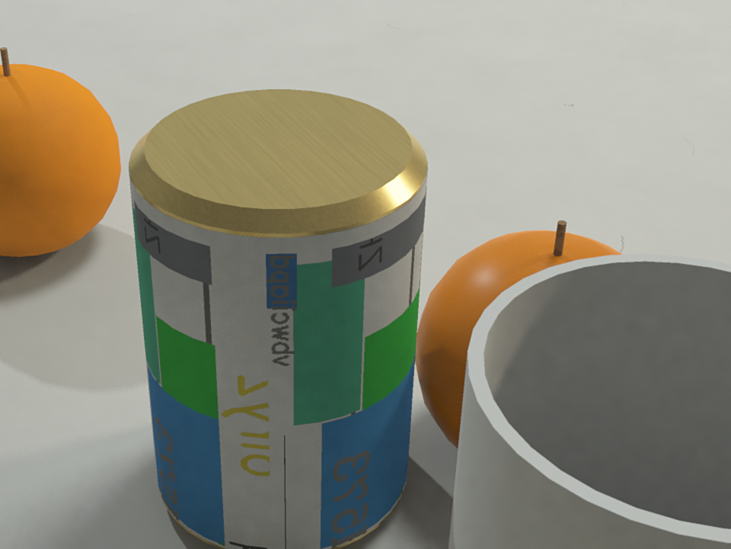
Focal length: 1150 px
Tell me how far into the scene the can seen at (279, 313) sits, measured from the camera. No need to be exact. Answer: ~27 cm.
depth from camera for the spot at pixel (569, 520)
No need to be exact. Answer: ~19 cm.
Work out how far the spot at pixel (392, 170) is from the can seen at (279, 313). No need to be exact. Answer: ~4 cm.
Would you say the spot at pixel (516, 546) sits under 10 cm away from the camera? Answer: No.
